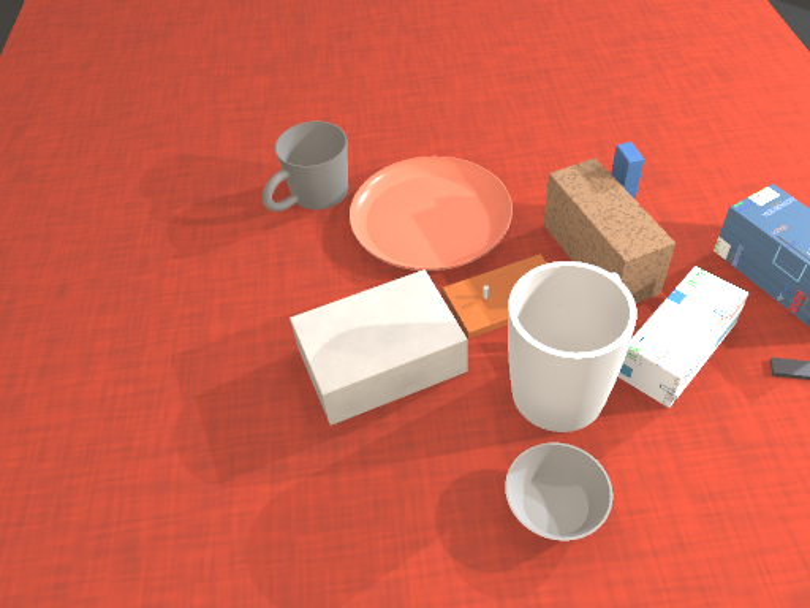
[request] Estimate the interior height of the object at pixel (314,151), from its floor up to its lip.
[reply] roughly 0.060 metres
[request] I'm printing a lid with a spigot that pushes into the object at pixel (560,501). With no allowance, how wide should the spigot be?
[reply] roughly 0.076 metres
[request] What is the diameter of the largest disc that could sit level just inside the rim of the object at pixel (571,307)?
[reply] roughly 0.085 metres
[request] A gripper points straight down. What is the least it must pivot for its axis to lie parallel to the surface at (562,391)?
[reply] roughly 3 degrees
